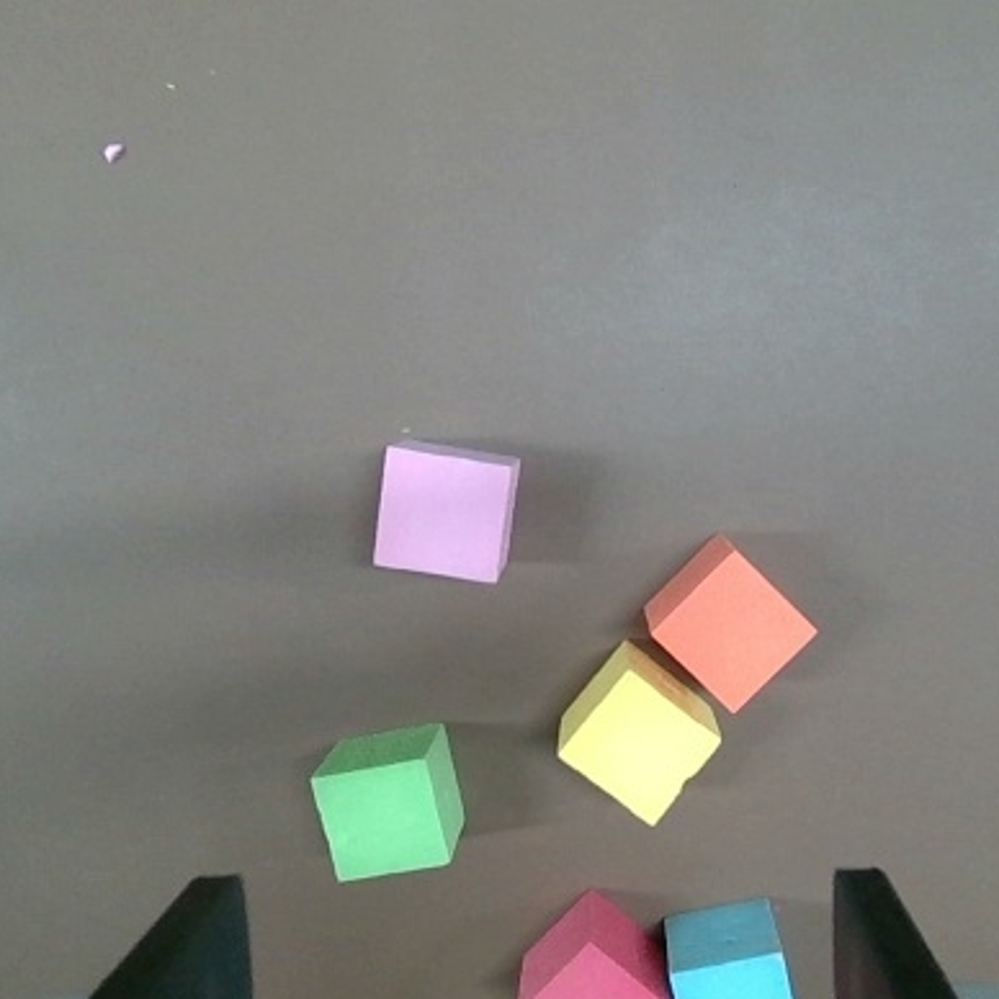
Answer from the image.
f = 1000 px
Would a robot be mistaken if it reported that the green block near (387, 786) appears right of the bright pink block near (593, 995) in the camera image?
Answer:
yes
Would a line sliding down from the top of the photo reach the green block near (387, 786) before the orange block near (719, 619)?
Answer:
no
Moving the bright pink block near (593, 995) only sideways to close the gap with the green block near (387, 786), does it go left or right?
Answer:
left
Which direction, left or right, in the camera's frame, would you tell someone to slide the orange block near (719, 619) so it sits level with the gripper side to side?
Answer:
left
